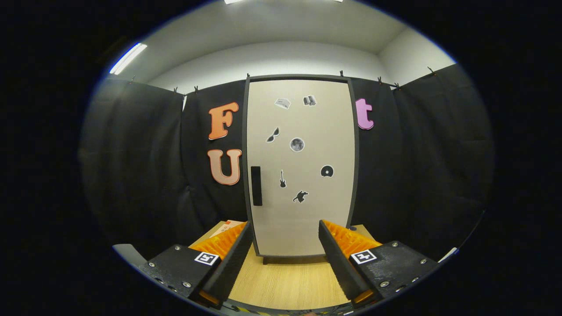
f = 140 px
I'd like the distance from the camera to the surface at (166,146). 31.5 in
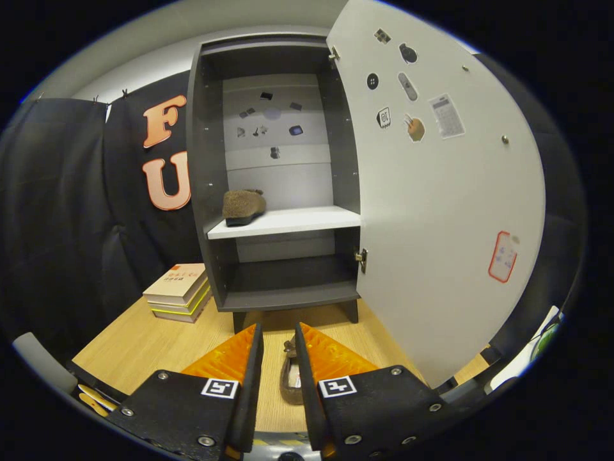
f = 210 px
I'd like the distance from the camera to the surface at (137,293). 29.7 in
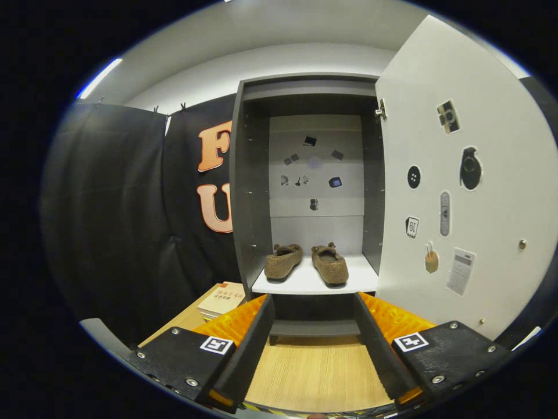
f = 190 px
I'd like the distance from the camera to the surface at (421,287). 7.8 in
